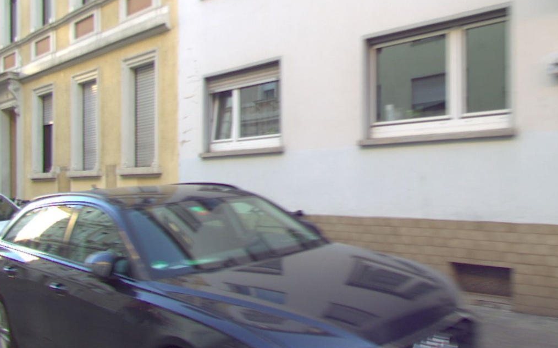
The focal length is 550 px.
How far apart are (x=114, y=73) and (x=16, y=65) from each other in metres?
5.90

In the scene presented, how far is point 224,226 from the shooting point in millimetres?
4997

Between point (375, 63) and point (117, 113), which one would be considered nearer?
point (375, 63)

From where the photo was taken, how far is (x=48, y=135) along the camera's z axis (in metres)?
15.5

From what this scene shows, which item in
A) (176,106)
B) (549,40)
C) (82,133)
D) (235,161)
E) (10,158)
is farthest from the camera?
(10,158)

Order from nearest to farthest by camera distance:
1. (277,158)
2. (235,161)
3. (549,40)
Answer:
(549,40) → (277,158) → (235,161)

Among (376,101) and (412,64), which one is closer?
(376,101)

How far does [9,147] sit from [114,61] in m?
7.12

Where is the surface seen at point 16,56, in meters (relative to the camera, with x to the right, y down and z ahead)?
(-7.31, -3.22, 16.50)

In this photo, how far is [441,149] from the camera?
6.08 metres

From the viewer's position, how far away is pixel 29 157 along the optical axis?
1572 centimetres

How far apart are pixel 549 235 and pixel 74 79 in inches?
456

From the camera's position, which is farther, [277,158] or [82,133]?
[82,133]

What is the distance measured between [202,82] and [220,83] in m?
0.36

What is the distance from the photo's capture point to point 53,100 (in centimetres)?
1443

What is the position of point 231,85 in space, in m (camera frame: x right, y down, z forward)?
(-0.76, -1.42, 9.24)

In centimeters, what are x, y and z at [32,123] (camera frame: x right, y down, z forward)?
(-646, -130, 1547)

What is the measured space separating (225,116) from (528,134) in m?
5.69

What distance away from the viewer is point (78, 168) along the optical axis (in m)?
13.5

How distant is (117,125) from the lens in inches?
470

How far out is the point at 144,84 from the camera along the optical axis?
454 inches

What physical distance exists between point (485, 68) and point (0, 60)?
1442 cm

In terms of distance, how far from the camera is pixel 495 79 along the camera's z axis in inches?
427
